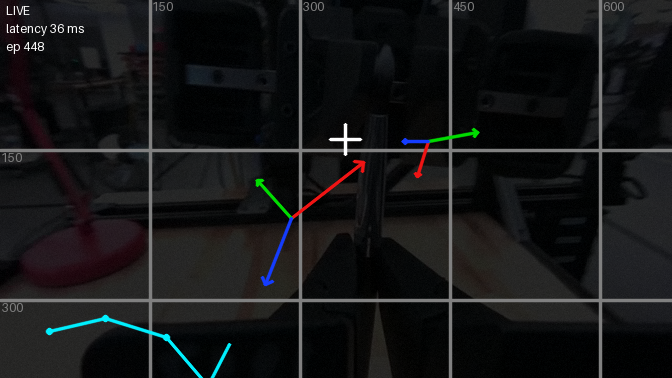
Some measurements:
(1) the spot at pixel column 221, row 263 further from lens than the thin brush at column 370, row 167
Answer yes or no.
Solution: yes
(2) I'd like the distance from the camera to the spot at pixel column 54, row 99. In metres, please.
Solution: 3.7
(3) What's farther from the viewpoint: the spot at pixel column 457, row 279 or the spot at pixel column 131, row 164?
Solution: spot at pixel column 131, row 164
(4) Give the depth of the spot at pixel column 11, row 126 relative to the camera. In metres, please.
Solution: 3.3
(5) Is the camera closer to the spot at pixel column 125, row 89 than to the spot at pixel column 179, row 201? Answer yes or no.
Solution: no
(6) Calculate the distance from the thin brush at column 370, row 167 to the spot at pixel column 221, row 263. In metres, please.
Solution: 0.4
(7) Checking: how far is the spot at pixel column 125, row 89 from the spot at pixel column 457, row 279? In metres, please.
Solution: 5.0
